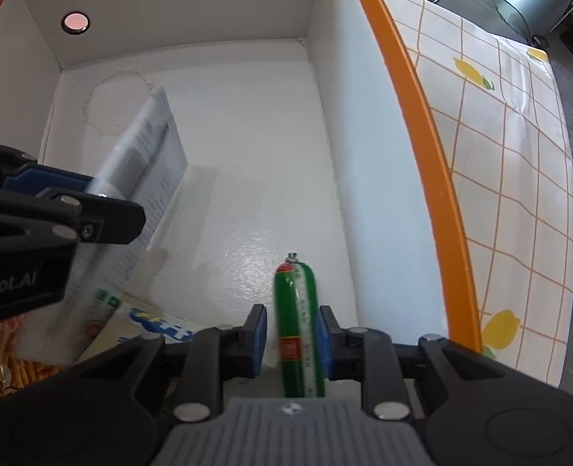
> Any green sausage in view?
yes
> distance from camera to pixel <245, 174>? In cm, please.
21
